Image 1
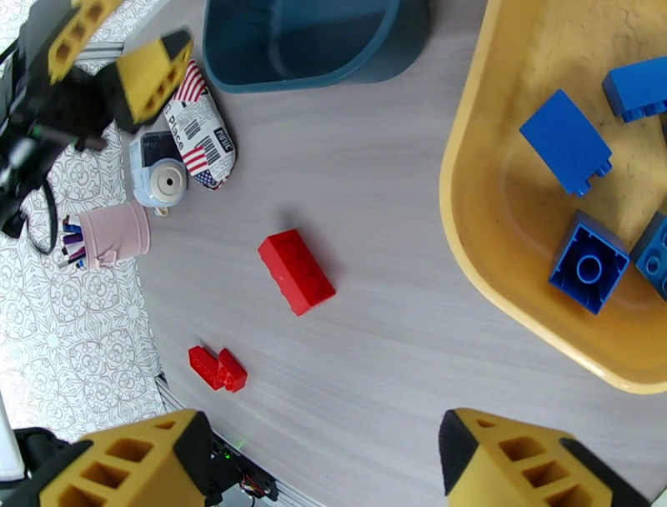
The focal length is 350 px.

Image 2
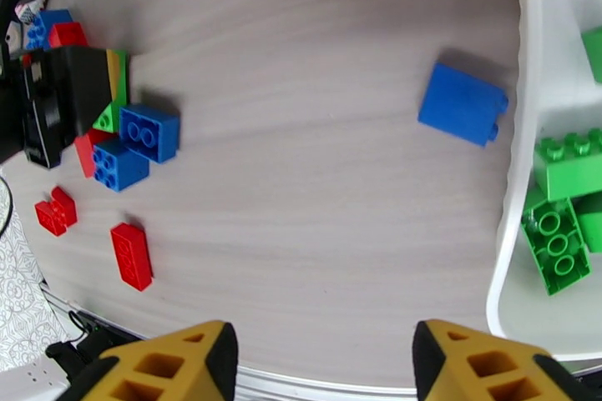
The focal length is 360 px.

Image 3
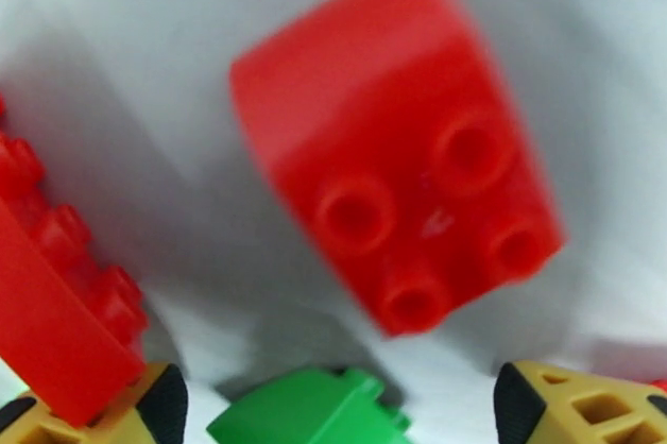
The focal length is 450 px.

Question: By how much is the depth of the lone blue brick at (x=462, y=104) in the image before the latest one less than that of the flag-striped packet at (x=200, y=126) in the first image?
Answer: 139 millimetres

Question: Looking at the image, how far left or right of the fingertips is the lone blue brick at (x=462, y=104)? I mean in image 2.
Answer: right: 62 millimetres

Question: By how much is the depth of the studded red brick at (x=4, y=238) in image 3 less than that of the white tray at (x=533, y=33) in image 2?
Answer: 47 millimetres

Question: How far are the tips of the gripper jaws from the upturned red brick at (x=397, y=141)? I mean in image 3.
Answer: approximately 65 millimetres

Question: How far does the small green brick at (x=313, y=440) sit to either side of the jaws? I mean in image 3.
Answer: left: 5 millimetres

